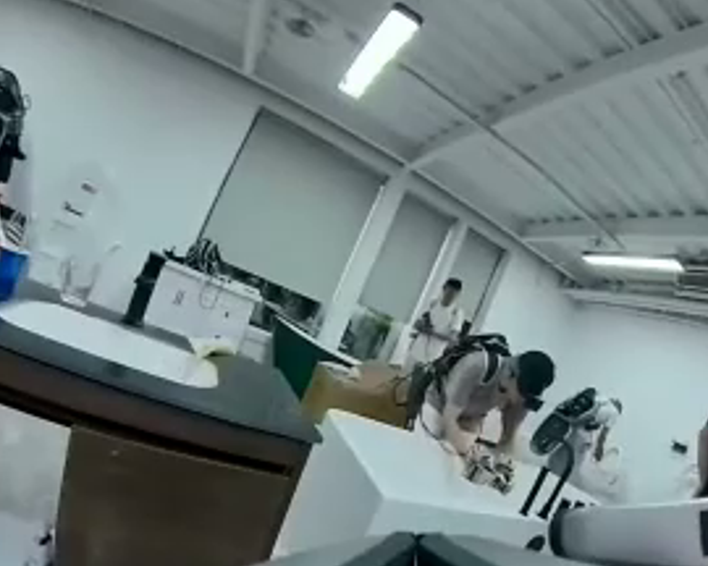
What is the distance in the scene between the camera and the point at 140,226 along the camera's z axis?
12.275ft

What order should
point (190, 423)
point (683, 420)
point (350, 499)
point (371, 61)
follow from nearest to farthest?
point (190, 423) < point (350, 499) < point (371, 61) < point (683, 420)

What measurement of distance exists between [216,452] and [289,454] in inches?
4.86

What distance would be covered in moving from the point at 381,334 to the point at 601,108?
3332 millimetres

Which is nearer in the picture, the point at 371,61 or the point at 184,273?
the point at 371,61

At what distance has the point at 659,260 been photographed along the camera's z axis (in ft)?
9.937

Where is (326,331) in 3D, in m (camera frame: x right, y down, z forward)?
(-0.312, 0.537, 4.417)

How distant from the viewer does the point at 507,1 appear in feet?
6.353

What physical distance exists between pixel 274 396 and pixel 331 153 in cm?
397.3

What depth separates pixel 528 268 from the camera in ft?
16.307

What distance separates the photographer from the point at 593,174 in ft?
10.017

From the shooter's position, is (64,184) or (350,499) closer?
(350,499)

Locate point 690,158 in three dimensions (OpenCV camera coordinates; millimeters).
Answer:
(2301, -966, 2193)

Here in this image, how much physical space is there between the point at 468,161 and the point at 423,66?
1348 millimetres

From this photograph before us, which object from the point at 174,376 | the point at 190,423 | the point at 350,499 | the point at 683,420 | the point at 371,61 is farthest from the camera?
the point at 683,420

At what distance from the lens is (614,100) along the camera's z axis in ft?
7.170

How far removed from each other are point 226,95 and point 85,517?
420.4 cm

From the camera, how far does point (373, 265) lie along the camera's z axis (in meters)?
4.604

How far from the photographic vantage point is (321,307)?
4508 mm

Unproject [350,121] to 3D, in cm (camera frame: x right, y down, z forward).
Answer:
(-6.0, -167.1, 405.6)

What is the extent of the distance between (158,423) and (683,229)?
12.574 feet

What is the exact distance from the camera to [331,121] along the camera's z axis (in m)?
4.285

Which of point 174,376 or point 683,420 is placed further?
point 683,420
